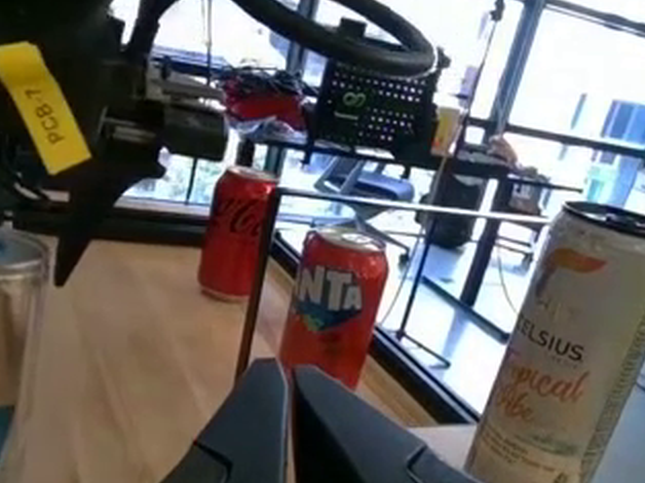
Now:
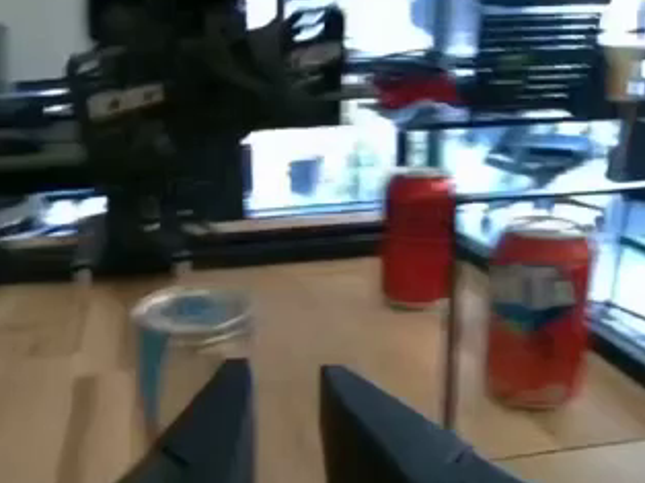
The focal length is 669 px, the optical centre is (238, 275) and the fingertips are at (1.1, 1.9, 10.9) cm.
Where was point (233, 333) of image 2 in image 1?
[26, 275]
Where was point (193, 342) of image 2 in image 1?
out of view
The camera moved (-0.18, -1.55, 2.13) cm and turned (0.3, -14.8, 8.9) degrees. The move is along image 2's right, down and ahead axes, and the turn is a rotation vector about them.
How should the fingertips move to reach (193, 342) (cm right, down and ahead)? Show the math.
Match in image 1: out of view, so can't triangulate
Depth ≈ 28.3 cm
Right of the camera = (x - centre x) * depth / focal length = (193 - 238) * 28.3 / 669 = -1.9 cm
Down from the camera = (y - centre y) * depth / focal length = (342 - 275) * 28.3 / 669 = 2.8 cm
From the fingertips = (right, down, depth) - fingertips = (-1.9, 2.8, 28.3) - (1.1, 1.9, 10.9) = (-3.0, 0.9, 17.4) cm
Would closing now pinch that exact spot? no
